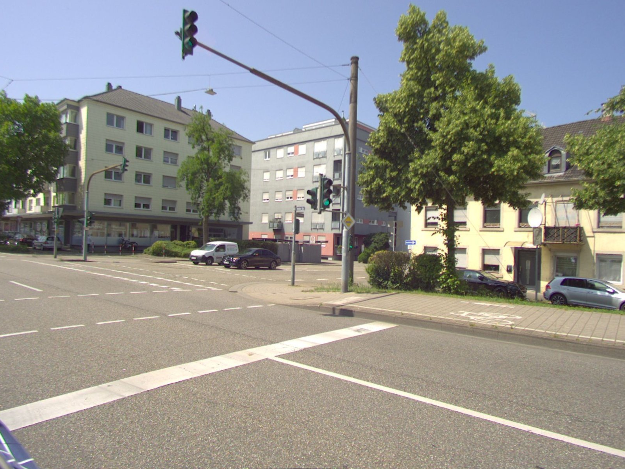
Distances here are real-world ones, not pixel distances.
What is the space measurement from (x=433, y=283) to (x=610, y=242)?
11354 mm

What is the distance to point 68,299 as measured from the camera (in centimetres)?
977

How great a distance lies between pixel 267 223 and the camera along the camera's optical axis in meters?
68.6

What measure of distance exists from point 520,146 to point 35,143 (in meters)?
44.1

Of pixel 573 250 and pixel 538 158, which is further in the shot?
pixel 573 250

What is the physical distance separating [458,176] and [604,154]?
4334mm

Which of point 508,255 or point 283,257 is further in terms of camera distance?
point 283,257

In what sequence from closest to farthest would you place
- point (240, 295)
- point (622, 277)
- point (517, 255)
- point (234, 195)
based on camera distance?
point (240, 295), point (622, 277), point (517, 255), point (234, 195)

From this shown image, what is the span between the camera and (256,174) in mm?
71013

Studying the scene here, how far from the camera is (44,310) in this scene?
324 inches

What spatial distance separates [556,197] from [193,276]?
20.6 m

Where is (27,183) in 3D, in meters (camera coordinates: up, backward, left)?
(4.47, -34.19, 25.42)

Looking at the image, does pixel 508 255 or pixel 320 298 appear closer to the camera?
pixel 320 298

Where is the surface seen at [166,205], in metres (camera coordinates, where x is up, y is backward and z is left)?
(3.38, -46.99, 17.74)

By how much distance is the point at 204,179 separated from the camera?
4558 centimetres

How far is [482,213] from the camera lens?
2555cm

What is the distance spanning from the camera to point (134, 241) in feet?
143

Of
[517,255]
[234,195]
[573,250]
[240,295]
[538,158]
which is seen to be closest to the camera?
[240,295]

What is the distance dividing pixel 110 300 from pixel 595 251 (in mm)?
23274

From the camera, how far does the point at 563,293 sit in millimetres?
18283

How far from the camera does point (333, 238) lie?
59234 millimetres

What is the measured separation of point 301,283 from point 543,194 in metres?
15.1

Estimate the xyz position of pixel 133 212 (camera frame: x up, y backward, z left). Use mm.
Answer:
(2386, -43641, 20243)
